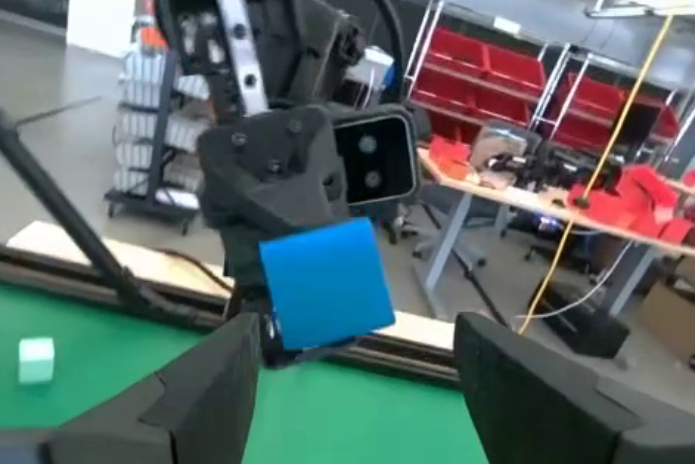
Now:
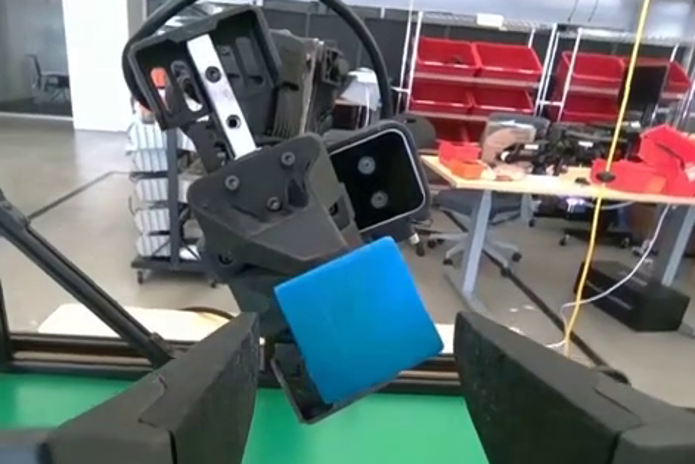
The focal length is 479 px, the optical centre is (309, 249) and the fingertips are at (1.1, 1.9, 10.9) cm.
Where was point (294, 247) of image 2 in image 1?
[285, 210]
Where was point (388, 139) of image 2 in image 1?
[392, 124]
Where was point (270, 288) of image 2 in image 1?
[256, 244]
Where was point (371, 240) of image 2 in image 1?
[355, 216]
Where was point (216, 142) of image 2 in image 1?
[230, 96]
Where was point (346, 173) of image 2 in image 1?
[346, 148]
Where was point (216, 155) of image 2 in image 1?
[228, 109]
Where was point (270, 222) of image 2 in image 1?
[268, 182]
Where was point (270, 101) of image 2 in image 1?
[291, 64]
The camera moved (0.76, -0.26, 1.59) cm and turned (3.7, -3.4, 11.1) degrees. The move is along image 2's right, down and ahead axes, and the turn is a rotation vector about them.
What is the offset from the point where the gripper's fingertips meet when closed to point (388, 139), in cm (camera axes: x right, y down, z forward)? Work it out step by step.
Same point in image 1: (392, 124)
Lens distortion: small
Without the rotation = (392, 124) rotated by (-3.7, 3.4, -11.1) degrees = (397, 139)
Disparity in x = 397 - 388 = 9 px, too small to triangulate
Depth by eye ≈ 22.9 cm
Right of the camera = (x - centre x) * depth / focal length = (388 - 309) * 22.9 / 479 = 3.8 cm
Down from the camera = (y - centre y) * depth / focal length = (139 - 249) * 22.9 / 479 = -5.3 cm
Offset = (right, down, depth) - fingertips = (3.8, -5.3, 22.9) - (1.1, 1.9, 10.9) = (2.7, -7.2, 12.0) cm
Would closing now pinch that exact spot? no
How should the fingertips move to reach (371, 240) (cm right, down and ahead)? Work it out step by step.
Same point in image 1: (355, 216)
Lens distortion: small
Without the rotation = (355, 216) rotated by (-3.7, 3.4, -11.1) degrees = (379, 236)
Disparity in x = 379 - 371 = 8 px, too small to triangulate
Depth by eye ≈ 23.9 cm
Right of the camera = (x - centre x) * depth / focal length = (371 - 309) * 23.9 / 479 = 3.1 cm
Down from the camera = (y - centre y) * depth / focal length = (240 - 249) * 23.9 / 479 = -0.4 cm
Offset = (right, down, depth) - fingertips = (3.1, -0.4, 23.9) - (1.1, 1.9, 10.9) = (2.0, -2.3, 13.0) cm
Would closing now pinch that exact spot? no
